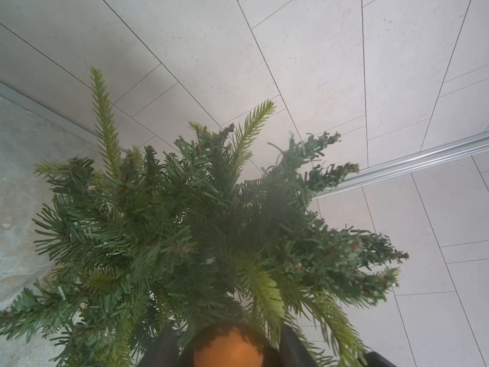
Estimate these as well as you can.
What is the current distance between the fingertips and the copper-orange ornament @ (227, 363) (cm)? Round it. around 3 centimeters
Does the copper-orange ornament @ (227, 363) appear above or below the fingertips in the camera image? below
